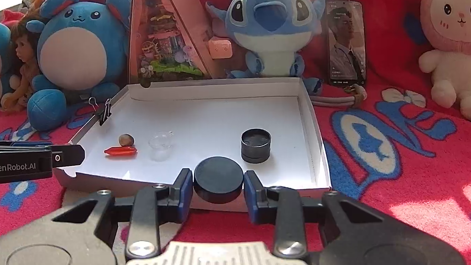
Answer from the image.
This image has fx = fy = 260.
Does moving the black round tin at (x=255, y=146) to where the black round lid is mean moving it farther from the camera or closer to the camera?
closer
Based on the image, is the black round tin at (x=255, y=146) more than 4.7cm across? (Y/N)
N
